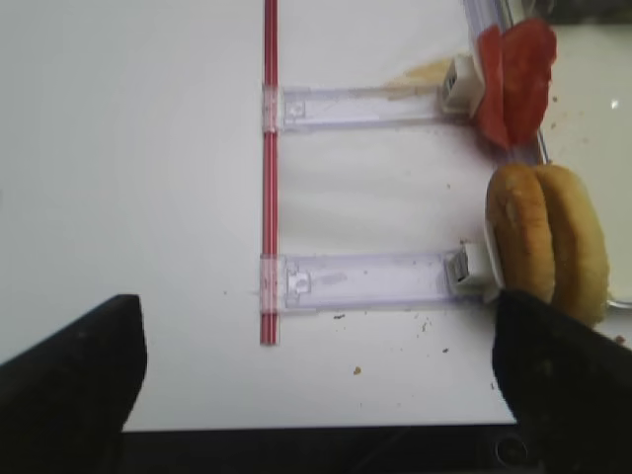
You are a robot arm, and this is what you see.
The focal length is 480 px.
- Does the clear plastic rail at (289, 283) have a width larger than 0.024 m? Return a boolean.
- true
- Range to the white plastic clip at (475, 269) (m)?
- approximately 0.270 m
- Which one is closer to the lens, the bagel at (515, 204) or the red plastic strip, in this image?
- the bagel
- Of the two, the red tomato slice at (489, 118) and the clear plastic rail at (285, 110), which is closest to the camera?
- the red tomato slice
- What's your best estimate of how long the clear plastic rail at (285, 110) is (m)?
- approximately 0.134 m
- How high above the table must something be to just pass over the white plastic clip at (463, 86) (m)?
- approximately 0.046 m
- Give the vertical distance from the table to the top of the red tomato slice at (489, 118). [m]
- approximately 0.054 m
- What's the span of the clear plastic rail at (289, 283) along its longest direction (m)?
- approximately 0.128 m
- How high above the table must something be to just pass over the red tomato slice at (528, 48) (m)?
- approximately 0.059 m
